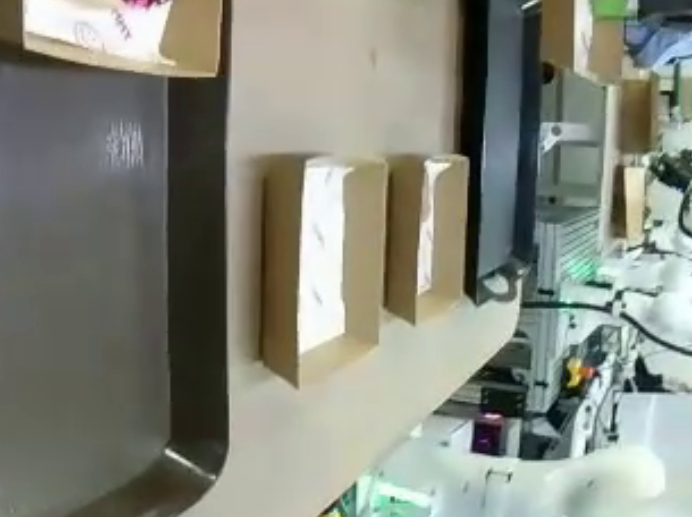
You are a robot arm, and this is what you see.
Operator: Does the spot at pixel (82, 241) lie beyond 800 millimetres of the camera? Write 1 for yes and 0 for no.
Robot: 0
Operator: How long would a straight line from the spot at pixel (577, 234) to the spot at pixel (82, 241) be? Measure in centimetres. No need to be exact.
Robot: 259 centimetres
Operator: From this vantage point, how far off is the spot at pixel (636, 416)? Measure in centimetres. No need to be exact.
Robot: 265 centimetres
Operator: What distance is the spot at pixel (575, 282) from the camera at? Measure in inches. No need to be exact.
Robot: 106 inches
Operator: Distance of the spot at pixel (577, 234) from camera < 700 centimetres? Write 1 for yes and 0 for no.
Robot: 1
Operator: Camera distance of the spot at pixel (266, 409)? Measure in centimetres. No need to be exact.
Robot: 55 centimetres
